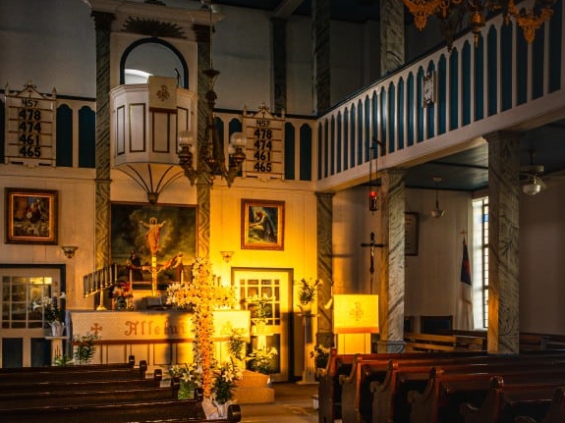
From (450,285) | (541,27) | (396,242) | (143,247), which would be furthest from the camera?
(450,285)

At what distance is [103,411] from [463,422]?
3480 millimetres

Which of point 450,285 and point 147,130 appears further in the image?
point 450,285

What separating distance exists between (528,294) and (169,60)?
8557mm

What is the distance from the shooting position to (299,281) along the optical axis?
13.3 metres

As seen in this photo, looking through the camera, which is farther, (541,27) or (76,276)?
(76,276)

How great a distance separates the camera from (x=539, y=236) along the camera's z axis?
1287cm

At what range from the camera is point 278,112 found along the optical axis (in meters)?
13.9

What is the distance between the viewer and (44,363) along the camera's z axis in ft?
38.4

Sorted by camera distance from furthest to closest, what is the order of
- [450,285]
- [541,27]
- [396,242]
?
1. [450,285]
2. [396,242]
3. [541,27]

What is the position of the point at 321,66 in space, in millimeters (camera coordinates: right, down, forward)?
(750, -2783, 13145)

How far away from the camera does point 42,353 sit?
38.3 ft

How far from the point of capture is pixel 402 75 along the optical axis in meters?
10.4

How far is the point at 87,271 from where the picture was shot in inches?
470

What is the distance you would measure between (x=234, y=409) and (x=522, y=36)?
5898 mm

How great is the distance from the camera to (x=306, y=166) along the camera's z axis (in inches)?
529

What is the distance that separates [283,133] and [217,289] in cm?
536

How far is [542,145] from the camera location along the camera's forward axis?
33.0 ft

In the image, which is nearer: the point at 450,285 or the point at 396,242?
the point at 396,242

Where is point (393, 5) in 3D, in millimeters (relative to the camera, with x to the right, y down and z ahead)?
(1772, -3295, 11006)

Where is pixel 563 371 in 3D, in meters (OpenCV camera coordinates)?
(2.79, 1.59, 6.79)

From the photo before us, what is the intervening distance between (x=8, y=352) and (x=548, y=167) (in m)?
9.86

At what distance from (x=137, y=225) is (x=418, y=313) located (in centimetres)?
620
